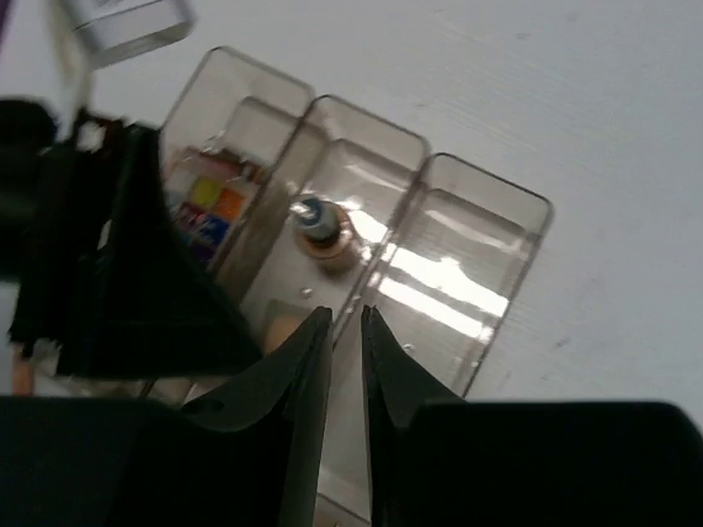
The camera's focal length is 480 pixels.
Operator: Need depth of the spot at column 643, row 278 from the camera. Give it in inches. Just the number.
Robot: 12.3
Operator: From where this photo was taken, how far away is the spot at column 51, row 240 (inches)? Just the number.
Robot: 6.7
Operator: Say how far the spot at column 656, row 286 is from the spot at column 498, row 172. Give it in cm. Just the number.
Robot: 12.9
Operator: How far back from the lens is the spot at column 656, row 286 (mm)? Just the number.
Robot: 310
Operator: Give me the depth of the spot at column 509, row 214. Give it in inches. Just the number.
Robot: 12.9
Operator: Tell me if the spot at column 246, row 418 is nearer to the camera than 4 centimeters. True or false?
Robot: False
